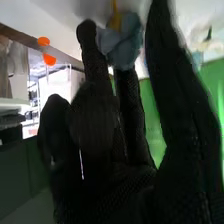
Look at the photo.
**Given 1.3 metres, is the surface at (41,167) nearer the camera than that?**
yes

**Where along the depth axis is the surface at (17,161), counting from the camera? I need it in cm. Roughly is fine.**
47

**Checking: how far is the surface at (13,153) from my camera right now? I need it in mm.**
467

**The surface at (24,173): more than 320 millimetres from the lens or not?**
yes

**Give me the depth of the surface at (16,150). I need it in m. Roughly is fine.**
0.48

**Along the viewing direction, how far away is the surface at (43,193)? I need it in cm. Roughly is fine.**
54

